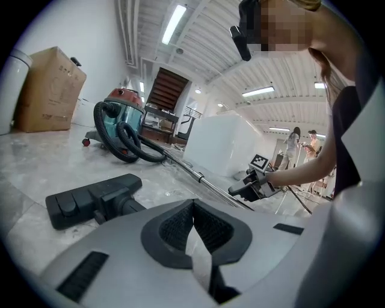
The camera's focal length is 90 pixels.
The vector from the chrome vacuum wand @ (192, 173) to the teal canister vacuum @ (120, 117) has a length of 550 mm.
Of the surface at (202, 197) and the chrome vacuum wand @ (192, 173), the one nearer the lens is the surface at (202, 197).
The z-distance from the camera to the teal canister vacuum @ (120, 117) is 449 mm.
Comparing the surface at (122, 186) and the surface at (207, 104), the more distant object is the surface at (207, 104).
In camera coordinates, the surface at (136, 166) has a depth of 408 mm.
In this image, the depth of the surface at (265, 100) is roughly 2661 mm.
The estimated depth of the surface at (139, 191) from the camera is 243 mm.
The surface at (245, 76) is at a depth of 2145 mm.
